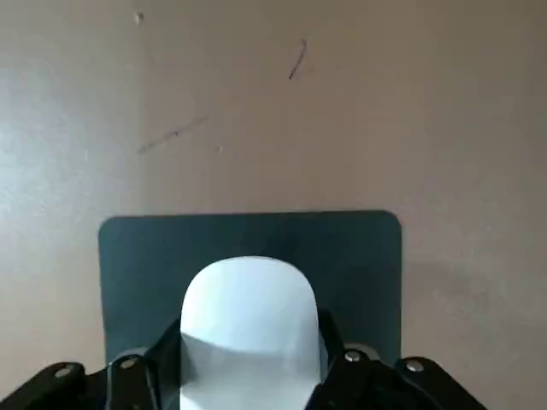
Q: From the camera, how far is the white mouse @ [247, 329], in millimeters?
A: Looks like 128 millimeters.
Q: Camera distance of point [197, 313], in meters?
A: The camera is 0.129 meters from point [197, 313].
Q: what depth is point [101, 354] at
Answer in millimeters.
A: The camera is 184 millimeters from point [101, 354].
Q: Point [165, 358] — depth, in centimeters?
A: Maybe 11.2 centimeters.
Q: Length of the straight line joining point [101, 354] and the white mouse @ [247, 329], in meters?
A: Approximately 0.109 meters.
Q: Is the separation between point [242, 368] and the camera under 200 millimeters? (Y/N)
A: Y
